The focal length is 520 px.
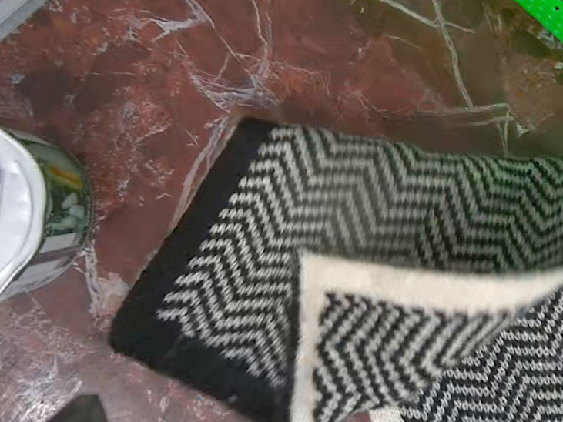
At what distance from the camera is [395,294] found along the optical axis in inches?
10.22

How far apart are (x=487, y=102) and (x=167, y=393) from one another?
229mm

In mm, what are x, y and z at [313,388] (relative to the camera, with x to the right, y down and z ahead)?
(18, 80, 273)

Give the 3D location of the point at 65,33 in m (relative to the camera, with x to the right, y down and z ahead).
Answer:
(-0.112, -0.089, 0.285)

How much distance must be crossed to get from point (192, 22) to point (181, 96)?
3.9 cm

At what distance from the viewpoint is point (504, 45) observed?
0.292 m

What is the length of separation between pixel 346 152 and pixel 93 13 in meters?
0.152

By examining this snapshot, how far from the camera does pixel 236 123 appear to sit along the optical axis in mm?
288

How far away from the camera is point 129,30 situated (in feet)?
0.937

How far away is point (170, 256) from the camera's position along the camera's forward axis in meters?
0.288

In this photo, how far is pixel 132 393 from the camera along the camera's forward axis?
0.290 meters

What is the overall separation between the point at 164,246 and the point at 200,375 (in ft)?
0.209

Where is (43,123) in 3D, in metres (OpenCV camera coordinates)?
(-0.119, -0.044, 0.286)

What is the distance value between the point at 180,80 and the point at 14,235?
107 mm

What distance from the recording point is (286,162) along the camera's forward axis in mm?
285

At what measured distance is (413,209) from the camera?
11.27 inches

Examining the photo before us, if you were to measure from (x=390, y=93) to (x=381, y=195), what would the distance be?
0.184 ft

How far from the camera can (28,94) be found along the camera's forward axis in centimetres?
28.5
